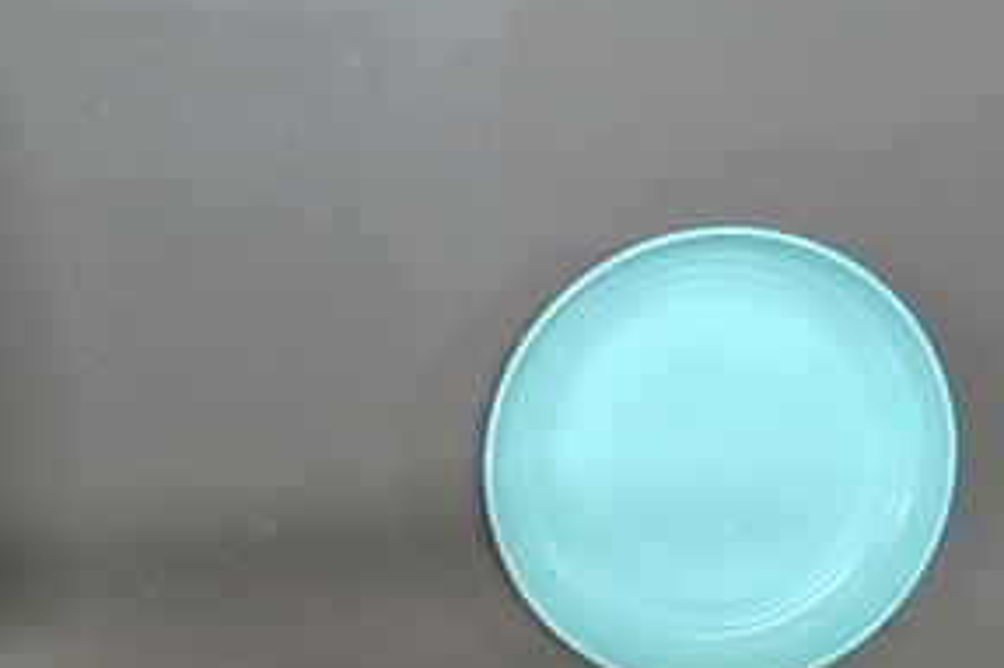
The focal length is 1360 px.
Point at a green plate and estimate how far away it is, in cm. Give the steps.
Position in the image: (718, 470)
Endpoints: (488, 459), (953, 459)
Size in pixels = 953 - 488 = 465 px
True size ≈ 19.7 cm
Distance from the camera = focal length × true size / size in pixels = 1360 × 19.7 / 465 = 57.6 cm
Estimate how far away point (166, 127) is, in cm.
56.7
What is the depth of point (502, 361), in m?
0.58
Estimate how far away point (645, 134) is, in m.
0.57
